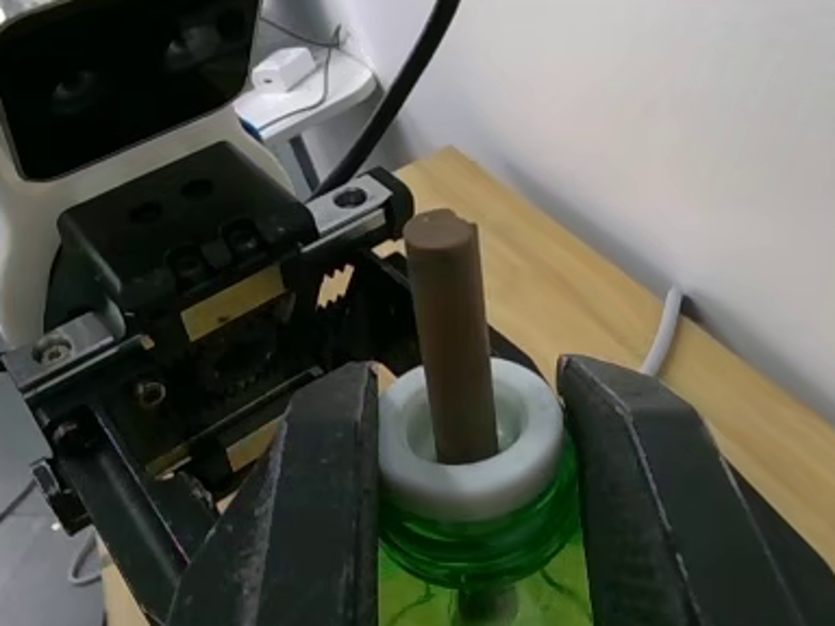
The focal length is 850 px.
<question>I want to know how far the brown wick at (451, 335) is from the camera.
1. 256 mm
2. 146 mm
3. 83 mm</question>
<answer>3. 83 mm</answer>
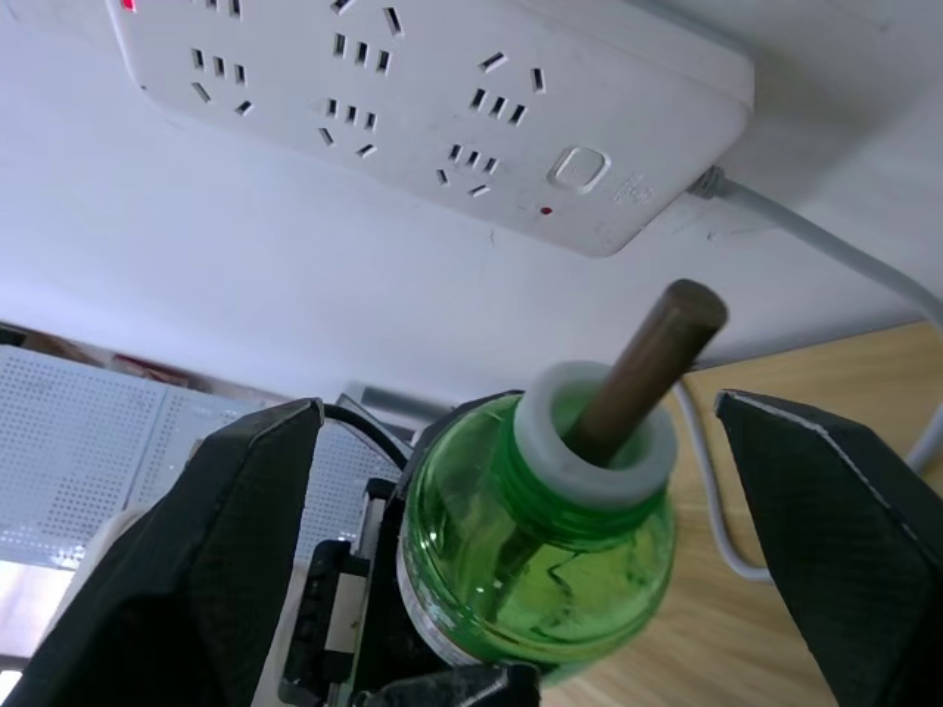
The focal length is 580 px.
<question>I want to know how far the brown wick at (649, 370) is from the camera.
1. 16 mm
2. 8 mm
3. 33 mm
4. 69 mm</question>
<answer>4. 69 mm</answer>
